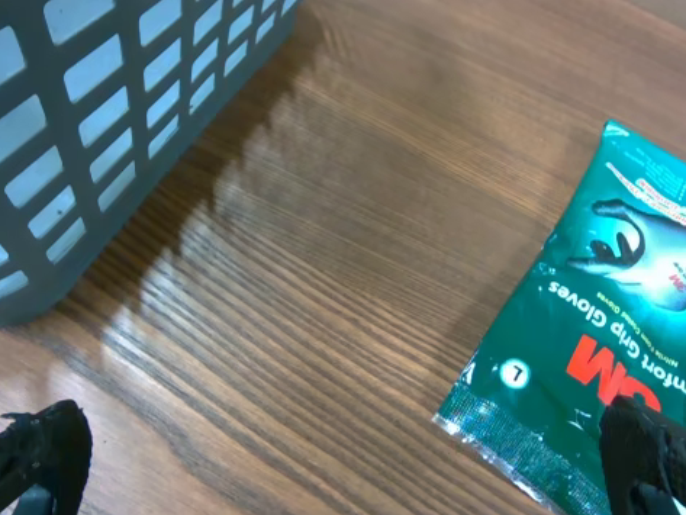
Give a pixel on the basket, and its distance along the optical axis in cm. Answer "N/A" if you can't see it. [64, 115], 16 centimeters
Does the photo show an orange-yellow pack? no
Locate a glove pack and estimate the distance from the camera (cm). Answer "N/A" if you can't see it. [631, 311], 28 centimeters
